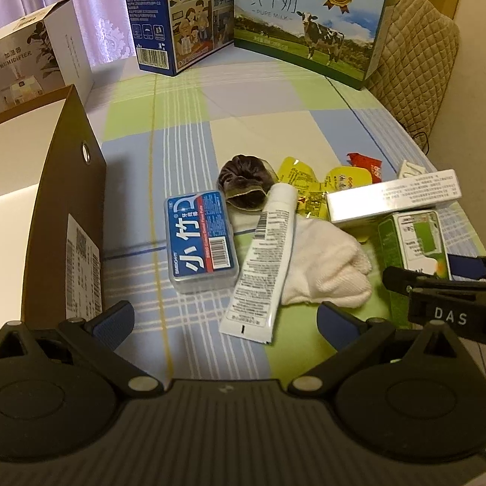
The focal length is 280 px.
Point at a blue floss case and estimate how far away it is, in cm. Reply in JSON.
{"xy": [201, 237], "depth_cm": 22.7}
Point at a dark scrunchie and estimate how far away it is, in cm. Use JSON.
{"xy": [246, 181], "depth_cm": 24.4}
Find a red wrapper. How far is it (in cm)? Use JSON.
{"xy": [365, 164], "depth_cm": 27.8}
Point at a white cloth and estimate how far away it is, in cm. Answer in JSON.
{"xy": [327, 267], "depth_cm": 18.8}
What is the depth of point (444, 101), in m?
0.607
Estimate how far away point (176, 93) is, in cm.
39.0
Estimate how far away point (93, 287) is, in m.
0.205
